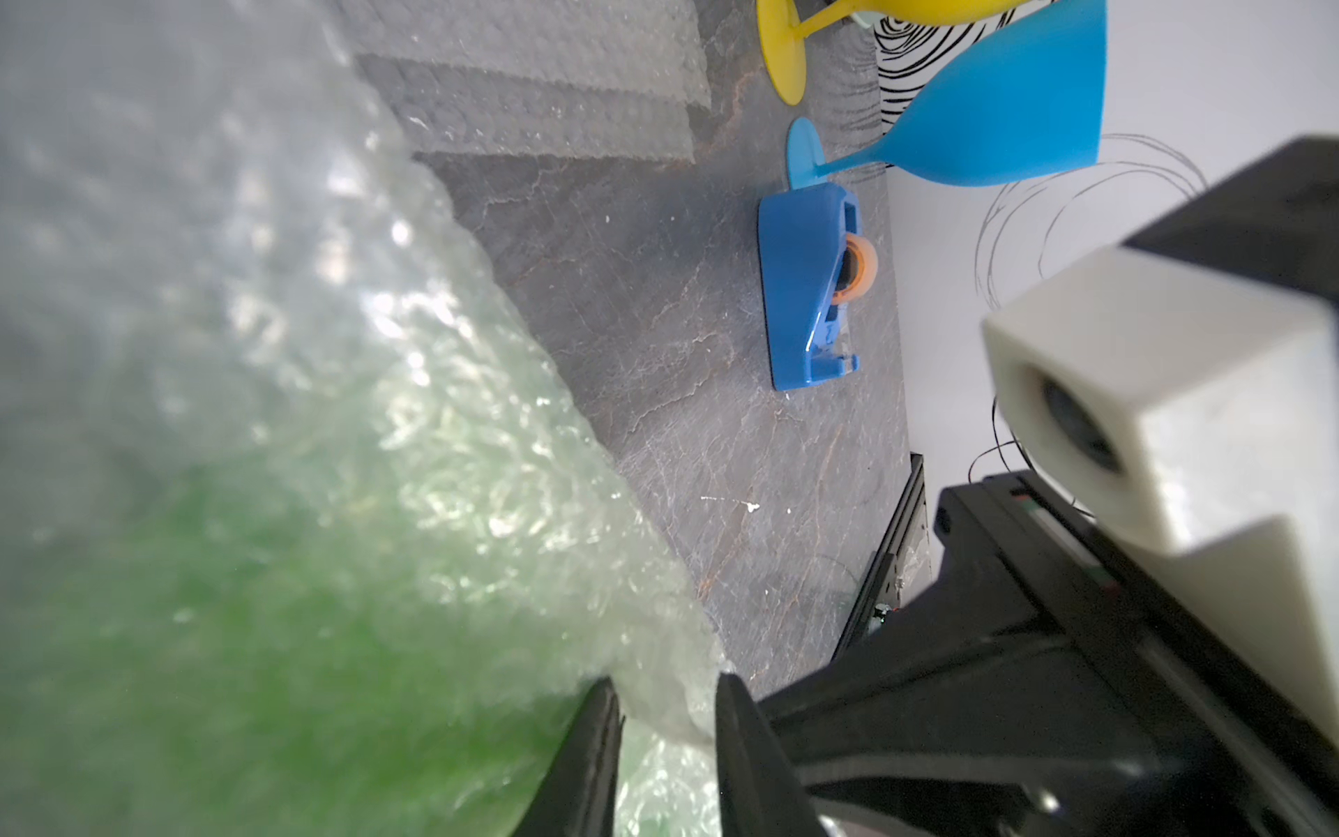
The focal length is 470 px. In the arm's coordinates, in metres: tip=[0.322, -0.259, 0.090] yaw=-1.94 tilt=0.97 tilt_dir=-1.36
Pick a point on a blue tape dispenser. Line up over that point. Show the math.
Blue tape dispenser: pixel (807, 290)
Where the gripper would land: (461, 592)
Error right in the image ≈ 0.209 m
Error up in the image ≈ 0.126 m
Image right, in the arm's axes = (cos(yaw), sin(yaw)) = (cos(-1.94), sin(-1.94)) = (-0.361, -0.933)
Image up, in the arm's axes = (-sin(yaw), cos(yaw)) = (0.933, -0.361)
Move = error right × image right + error up × image up = 0.209 × (-0.361, -0.933) + 0.126 × (0.933, -0.361) = (0.042, -0.240) m
Goal = tip + move = (0.322, -0.259) + (0.042, -0.240) = (0.364, -0.499) m
Distance to move = √(0.042² + (-0.240)²) = 0.244 m
Lined up before moving (within 0.02 m)? 0.244 ≥ 0.02, so no
